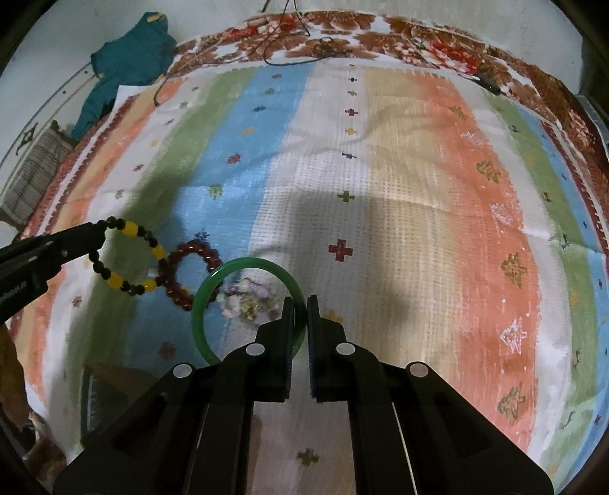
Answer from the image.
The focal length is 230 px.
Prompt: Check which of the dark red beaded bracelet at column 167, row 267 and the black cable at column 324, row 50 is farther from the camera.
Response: Between the black cable at column 324, row 50 and the dark red beaded bracelet at column 167, row 267, the one that lies farther from the camera is the black cable.

